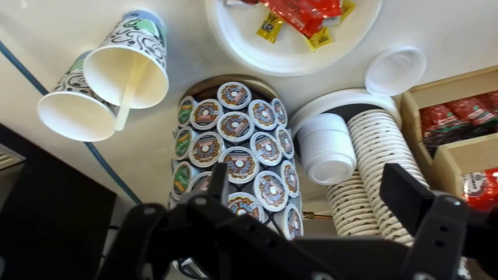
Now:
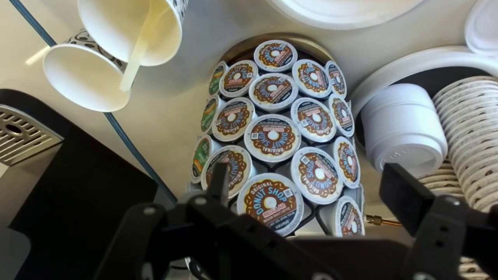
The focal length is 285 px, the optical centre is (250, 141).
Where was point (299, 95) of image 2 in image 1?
[255, 129]
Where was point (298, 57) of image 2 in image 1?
[252, 97]
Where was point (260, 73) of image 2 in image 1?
[224, 111]
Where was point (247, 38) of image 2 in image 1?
[209, 77]
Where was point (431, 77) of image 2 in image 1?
[345, 109]
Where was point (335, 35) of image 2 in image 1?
[278, 78]
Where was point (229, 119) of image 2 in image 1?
[204, 149]
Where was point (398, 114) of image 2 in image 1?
[323, 137]
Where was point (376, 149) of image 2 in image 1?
[309, 164]
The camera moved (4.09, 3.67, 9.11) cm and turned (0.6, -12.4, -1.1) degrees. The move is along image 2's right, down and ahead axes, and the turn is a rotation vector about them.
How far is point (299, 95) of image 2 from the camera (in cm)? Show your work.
Same point in image 1: (255, 129)
Lens distortion: small
Without the rotation = (255, 129) rotated by (-0.6, 12.4, 1.1) degrees = (318, 132)
Parallax in y = 132 - 95 = 37 px
Pixels from centre = 132 - 141 = -9 px
Depth = (focal length × move down - pixels from centre × move ahead) / parallax = (285 × 3.67 - (-9) × 9.11) / 37 = (1045.95 - (-81.99)) / 37 = 1127.94 / 37 = 30.5 cm
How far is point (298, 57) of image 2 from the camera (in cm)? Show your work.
Same point in image 1: (252, 97)
Lens distortion: small
Without the rotation = (252, 97) rotated by (-0.6, 12.4, 1.1) degrees = (316, 100)
Parallax in y = 100 - 57 = 43 px
Pixels from centre = 100 - 141 = -41 px
Depth = (focal length × move down - pixels from centre × move ahead) / parallax = (285 × 3.67 - (-41) × 9.11) / 43 = (1045.95 - (-373.51)) / 43 = 1419.46 / 43 = 33.0 cm
